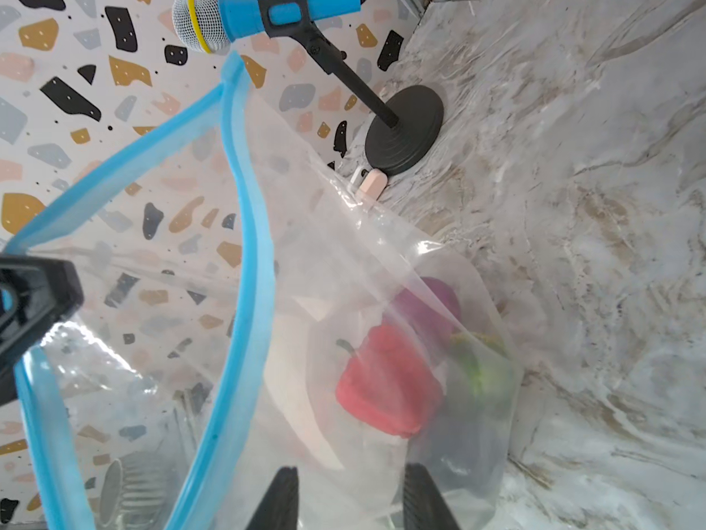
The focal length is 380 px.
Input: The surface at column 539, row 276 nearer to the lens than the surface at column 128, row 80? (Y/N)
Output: Y
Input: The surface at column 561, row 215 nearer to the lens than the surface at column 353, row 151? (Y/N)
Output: Y
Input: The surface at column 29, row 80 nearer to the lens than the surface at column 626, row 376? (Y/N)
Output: N
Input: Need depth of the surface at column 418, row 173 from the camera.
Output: Roughly 45.4 cm
